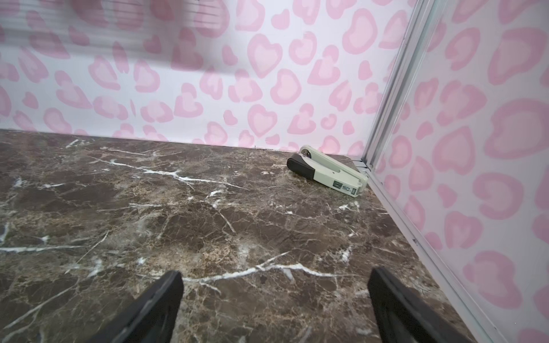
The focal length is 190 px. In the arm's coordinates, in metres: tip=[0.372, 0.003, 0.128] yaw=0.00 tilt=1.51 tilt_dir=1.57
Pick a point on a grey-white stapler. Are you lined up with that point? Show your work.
Grey-white stapler: at (329, 173)
Where the gripper would land if it went straight down: below the picture
Error right in the picture ≈ 0.111 m
Error up in the picture ≈ 0.253 m
Picture right, in the arm's axes = (cos(yaw), sin(yaw)) = (cos(0.00), sin(0.00)) = (1.000, 0.000)
Picture up, in the arm's axes = (-sin(yaw), cos(yaw)) = (0.000, 1.000)
Move = error right · picture right + error up · picture up = 0.111 · (1.000, 0.000) + 0.253 · (0.000, 1.000) = (0.111, 0.253) m
Goal = tip + move = (0.372, 0.003) + (0.111, 0.253) = (0.483, 0.256) m
Length of the move = √(0.111² + 0.253²) = 0.276 m
Lined up (within 0.02 m)? 0.276 ≥ 0.02, so no
